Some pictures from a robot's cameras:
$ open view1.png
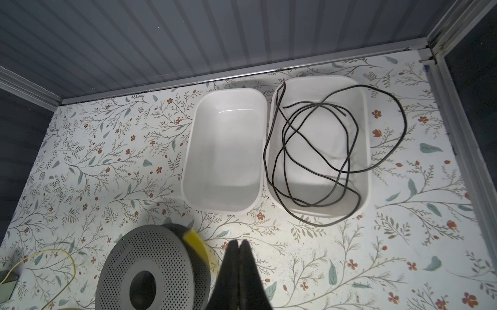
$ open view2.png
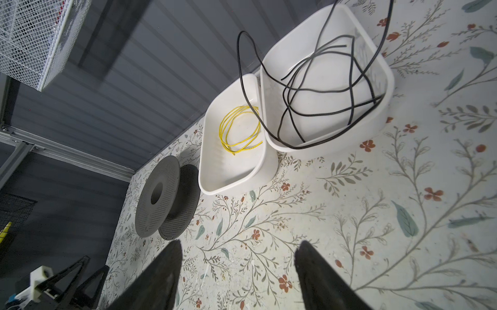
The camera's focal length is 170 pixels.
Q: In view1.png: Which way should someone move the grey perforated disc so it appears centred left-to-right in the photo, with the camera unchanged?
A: right
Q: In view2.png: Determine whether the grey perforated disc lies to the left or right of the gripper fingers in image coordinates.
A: left
